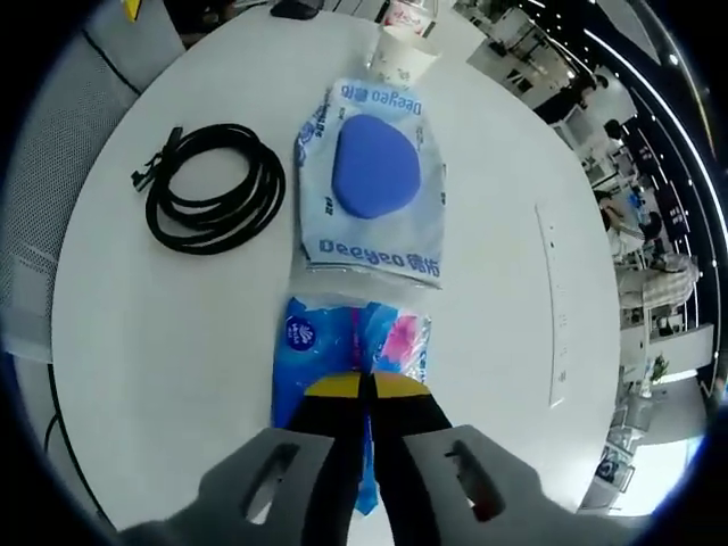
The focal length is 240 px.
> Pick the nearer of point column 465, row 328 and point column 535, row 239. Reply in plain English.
Looking at point column 465, row 328 and point column 535, row 239, what sits nearer the lens is point column 465, row 328.
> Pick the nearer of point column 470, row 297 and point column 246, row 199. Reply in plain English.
Looking at point column 470, row 297 and point column 246, row 199, what sits nearer the lens is point column 246, row 199.
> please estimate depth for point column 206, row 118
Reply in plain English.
Judging by eye, point column 206, row 118 is 154 mm from the camera.
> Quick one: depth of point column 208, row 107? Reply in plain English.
Point column 208, row 107 has a depth from the camera of 157 mm.
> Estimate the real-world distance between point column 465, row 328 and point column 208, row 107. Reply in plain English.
The vector from point column 465, row 328 to point column 208, row 107 has a length of 320 mm.
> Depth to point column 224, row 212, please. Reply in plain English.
The z-distance from the camera to point column 224, row 212 is 137 mm.
